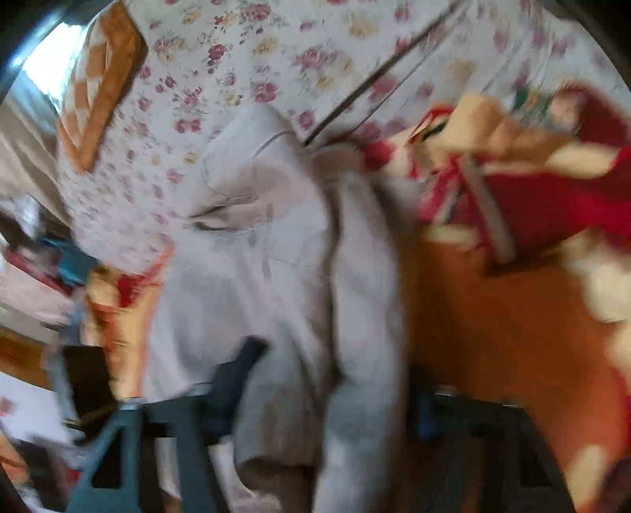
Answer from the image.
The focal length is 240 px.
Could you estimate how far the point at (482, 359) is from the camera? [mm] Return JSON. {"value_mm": 93}
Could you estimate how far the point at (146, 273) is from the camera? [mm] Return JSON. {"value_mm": 510}
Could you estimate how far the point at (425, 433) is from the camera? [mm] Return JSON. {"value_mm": 59}
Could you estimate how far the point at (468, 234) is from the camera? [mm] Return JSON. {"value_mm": 120}
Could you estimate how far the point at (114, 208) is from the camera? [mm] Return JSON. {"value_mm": 427}
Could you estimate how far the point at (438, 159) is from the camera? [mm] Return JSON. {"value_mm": 148}
